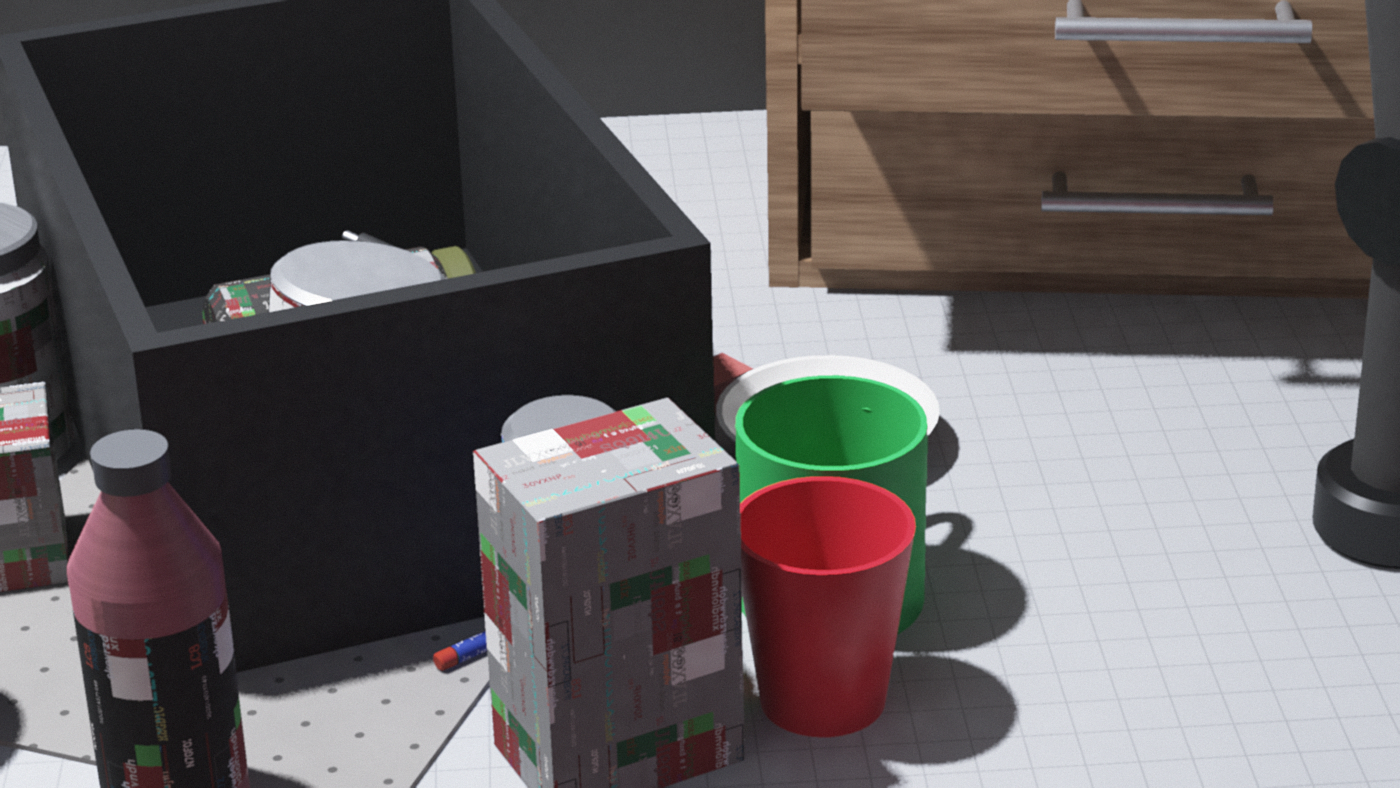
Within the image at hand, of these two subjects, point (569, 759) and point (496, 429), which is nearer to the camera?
point (569, 759)

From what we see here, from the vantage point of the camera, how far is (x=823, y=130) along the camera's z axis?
156.0 centimetres

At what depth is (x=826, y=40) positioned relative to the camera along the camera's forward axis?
1.436 meters

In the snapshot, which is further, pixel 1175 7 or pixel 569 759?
pixel 1175 7

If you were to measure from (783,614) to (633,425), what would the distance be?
0.104m

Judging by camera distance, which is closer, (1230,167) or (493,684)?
(493,684)

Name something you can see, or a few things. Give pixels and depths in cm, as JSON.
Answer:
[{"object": "bottle", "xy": [154, 629], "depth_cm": 113.6}, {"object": "box", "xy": [613, 601], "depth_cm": 116.1}]

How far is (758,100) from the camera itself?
1835 mm

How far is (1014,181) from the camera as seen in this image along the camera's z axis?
1565 millimetres

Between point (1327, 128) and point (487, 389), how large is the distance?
52.0 cm

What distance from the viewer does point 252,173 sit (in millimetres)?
1591

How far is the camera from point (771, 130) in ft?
5.167

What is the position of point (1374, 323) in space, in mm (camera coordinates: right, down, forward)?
(310, -32, 1320)

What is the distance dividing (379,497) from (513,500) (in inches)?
5.94

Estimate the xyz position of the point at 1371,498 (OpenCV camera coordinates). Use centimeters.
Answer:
(31.4, 4.9, 134.4)

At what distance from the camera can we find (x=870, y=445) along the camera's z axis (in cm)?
134.5

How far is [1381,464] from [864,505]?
0.862 feet

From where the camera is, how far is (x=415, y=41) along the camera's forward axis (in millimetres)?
1590
